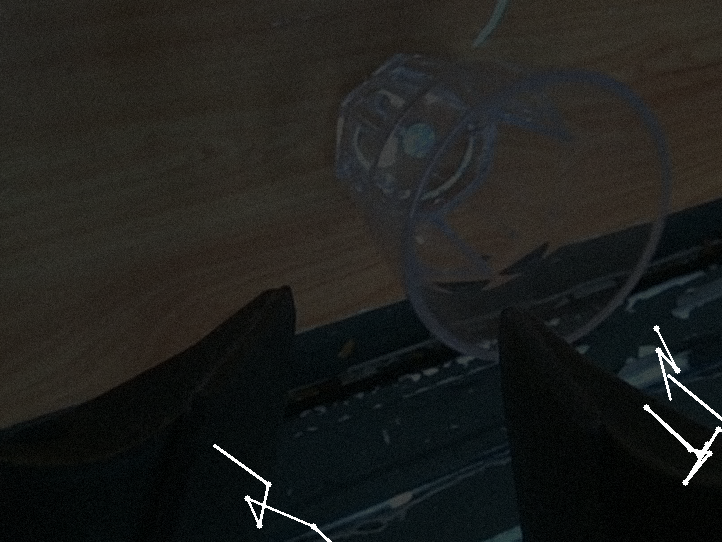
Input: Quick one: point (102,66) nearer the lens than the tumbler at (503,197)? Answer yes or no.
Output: Yes.
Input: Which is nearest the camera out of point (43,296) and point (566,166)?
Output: Point (43,296).
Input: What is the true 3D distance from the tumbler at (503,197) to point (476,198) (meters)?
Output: 0.012 m.
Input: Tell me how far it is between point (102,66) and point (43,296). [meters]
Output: 0.080 m.
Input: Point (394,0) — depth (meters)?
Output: 0.234 m.
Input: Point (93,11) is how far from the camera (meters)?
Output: 0.206 m.
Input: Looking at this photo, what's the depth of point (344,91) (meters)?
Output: 0.243 m.
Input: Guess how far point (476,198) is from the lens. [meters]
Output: 0.279 m.
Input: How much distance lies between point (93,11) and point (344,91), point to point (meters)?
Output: 0.084 m.
